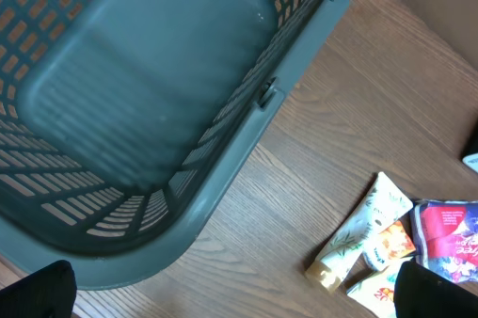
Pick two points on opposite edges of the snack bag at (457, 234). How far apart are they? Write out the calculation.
Physical span ≈ 12.0 cm
Edges: (455, 201), (460, 281)
Span in the image = sqrt((460 - 455)^2 + (281 - 201)^2) = 80 px
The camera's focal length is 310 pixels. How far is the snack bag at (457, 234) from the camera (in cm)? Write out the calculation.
Depth = focal length * physical span / span in the image = 310 * 12.0 / 80 = 46.5 cm
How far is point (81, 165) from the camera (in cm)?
40.4
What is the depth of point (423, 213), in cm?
47.5
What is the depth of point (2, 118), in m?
0.355
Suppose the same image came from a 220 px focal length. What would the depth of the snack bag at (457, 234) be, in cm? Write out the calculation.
Depth = focal length * physical span / span in the image = 220 * 12.0 / 80 = 33.0 cm
